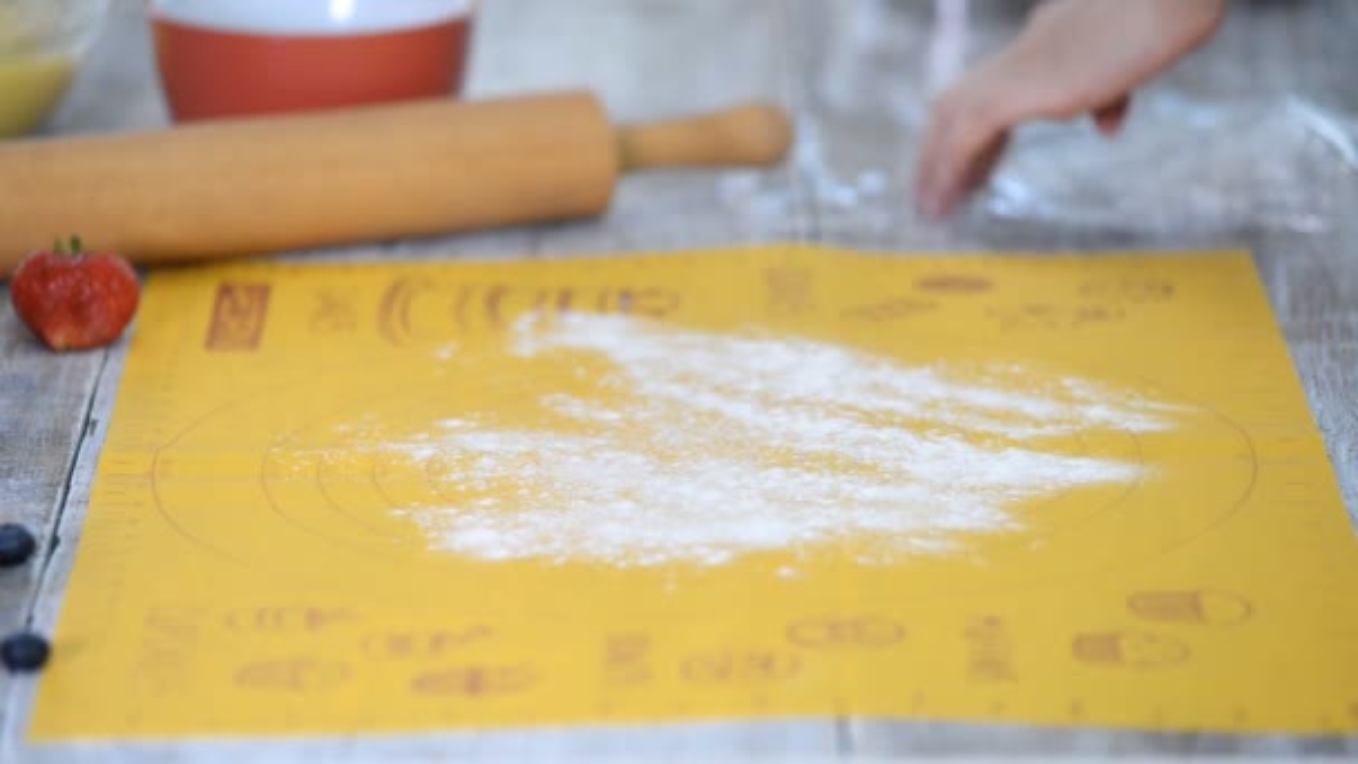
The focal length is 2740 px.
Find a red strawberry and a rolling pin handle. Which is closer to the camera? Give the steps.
Red strawberry: at (74, 295), depth ~ 82.4 cm
Rolling pin handle: at (709, 139), depth ~ 96.2 cm
Depths: 82.4 < 96.2
Closer to the camera: red strawberry
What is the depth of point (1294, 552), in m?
0.713
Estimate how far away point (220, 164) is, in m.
0.885
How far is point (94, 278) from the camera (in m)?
0.825
